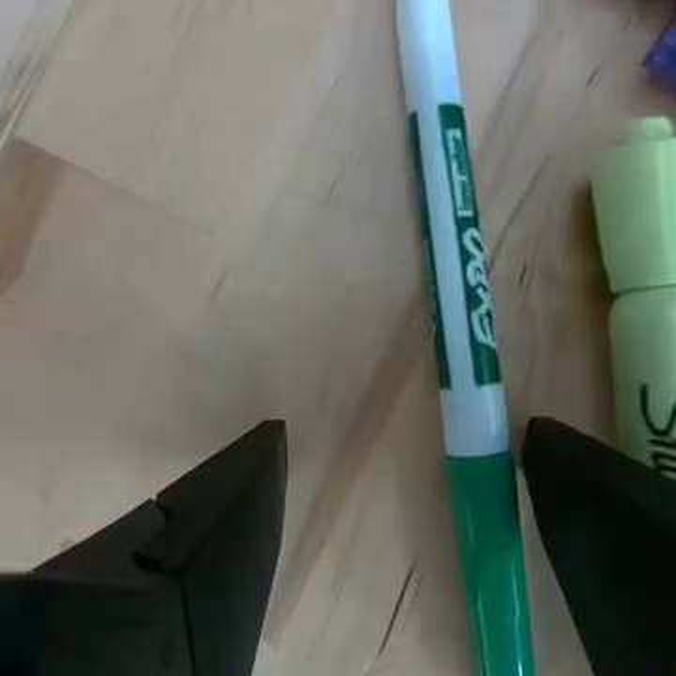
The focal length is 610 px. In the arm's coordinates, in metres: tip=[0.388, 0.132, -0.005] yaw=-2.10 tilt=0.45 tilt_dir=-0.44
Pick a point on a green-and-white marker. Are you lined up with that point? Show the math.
Green-and-white marker: at (459, 376)
Going straight down, the gripper lands at: (416, 442)
Error right in the picture ≈ 0.007 m
Error up in the picture ≈ 0.011 m
Picture right, in the arm's axes = (cos(yaw), sin(yaw)) = (cos(-2.10), sin(-2.10)) = (-0.505, -0.863)
Picture up, in the arm's axes = (-sin(yaw), cos(yaw)) = (0.863, -0.505)
Move = error right × picture right + error up × picture up = 0.007 × (-0.505, -0.863) + 0.011 × (0.863, -0.505) = (0.006, -0.012) m
New position = tip + move = (0.388, 0.132) + (0.006, -0.012) = (0.394, 0.120) m
Length of the move = √(0.006² + (-0.012)²) = 0.013 m
Lined up (within 0.02 m)? 0.013 < 0.02, so yes
